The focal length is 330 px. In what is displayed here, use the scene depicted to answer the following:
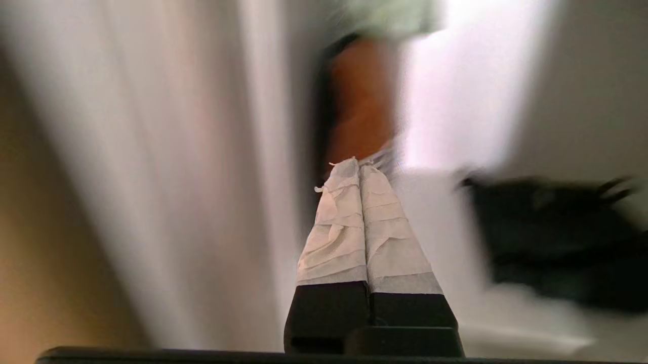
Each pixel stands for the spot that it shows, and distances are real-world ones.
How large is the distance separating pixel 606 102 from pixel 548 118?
106 millimetres

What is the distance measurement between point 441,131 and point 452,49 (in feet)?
0.602

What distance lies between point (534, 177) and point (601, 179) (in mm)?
141

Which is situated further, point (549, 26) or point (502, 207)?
point (502, 207)

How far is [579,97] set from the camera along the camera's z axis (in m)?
0.680

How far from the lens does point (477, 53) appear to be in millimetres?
675

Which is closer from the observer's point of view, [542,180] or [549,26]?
[549,26]

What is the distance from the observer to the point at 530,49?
2.142 feet

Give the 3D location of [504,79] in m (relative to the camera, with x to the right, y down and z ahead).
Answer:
(0.383, -0.228, 0.690)

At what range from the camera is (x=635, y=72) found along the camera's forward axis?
0.639 m

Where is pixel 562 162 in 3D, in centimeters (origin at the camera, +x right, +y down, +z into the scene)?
(55.8, -5.6, 75.9)

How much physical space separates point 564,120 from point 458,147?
0.223 meters

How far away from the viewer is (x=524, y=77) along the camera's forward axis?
26.81 inches

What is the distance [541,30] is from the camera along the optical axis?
63.2 centimetres

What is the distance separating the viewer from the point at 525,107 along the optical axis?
71.1cm

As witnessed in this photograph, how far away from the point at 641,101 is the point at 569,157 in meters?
0.160

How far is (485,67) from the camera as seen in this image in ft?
2.249

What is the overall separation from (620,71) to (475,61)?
276 mm

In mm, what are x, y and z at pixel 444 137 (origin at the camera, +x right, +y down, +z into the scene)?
(289, -117, 784)

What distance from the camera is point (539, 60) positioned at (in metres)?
0.659
